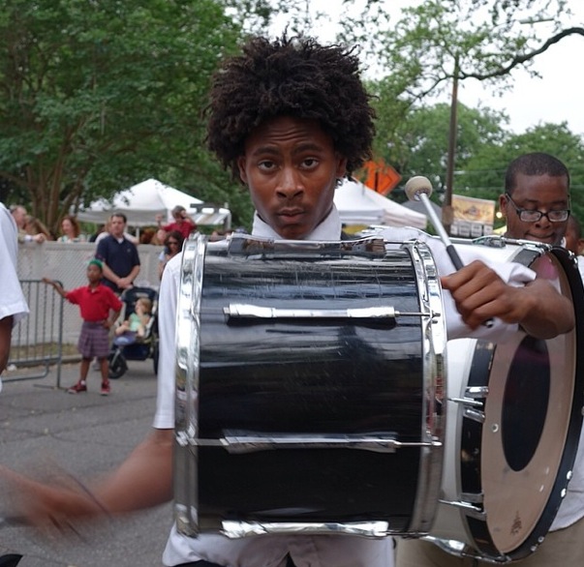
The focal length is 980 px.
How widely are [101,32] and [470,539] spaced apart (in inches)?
536

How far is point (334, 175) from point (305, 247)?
0.44 meters

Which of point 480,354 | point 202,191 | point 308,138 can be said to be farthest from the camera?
point 202,191

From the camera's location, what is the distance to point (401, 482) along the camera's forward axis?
5.75ft

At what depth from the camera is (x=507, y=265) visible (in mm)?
2121

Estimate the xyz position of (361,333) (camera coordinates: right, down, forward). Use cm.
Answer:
(12, 9, 172)

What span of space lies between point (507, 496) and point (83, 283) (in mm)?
11174

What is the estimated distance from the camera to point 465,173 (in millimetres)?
69125

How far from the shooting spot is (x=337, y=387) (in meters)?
1.68

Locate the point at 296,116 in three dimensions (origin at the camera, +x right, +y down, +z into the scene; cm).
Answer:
(1, -36, 214)

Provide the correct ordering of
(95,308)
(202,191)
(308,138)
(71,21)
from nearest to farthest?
(308,138) → (95,308) → (71,21) → (202,191)

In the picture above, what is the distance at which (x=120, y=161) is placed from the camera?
17156mm

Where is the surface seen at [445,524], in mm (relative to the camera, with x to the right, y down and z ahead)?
(406, 641, 2600)

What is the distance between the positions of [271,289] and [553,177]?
202 cm

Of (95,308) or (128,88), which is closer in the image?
(95,308)

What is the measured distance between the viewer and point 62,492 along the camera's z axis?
177 centimetres

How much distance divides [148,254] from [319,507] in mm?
13536

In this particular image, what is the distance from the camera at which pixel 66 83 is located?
55.4ft

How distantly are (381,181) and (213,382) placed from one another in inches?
667

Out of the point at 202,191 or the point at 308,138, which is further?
the point at 202,191

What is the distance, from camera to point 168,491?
1878mm

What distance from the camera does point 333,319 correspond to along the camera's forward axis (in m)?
1.72

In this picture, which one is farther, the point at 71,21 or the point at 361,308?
the point at 71,21
